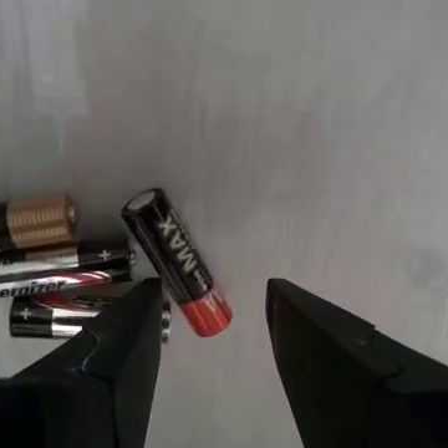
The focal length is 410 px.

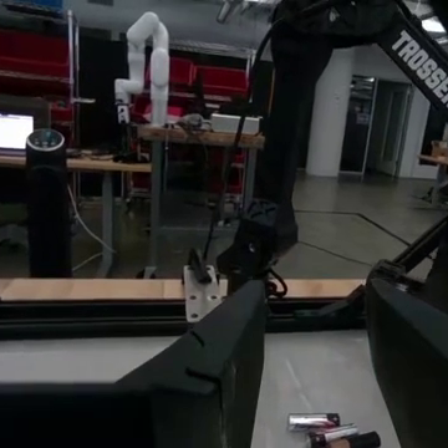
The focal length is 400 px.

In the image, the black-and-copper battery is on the right.
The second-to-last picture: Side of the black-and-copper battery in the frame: left.
